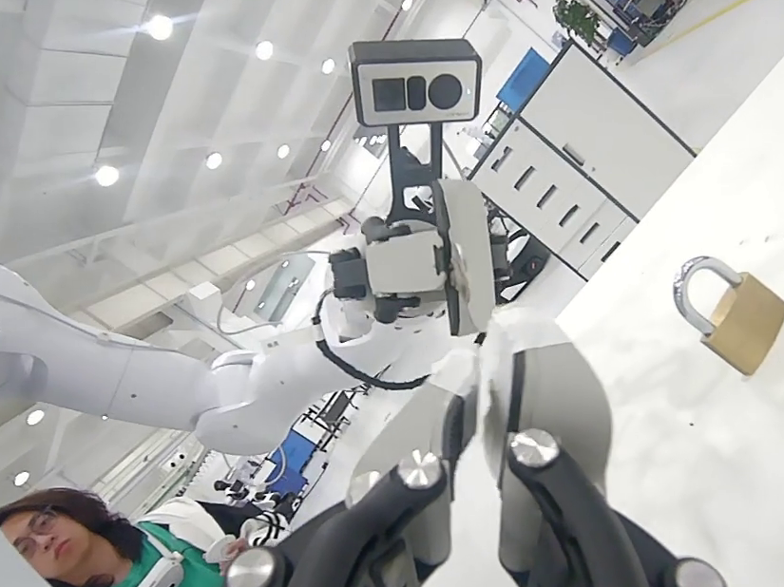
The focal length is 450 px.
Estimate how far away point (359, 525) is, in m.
0.080
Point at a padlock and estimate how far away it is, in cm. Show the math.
Location: (735, 318)
Edges: (701, 341), (752, 275)
Span in the image = √((752 - 701)² + (341 - 275)²) = 83 px
True span ≈ 4.4 cm
Distance = focal length · true span / span in the image = 450 · 4.4 / 83 = 23.9 cm
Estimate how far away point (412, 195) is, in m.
0.289
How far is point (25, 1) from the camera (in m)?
2.445
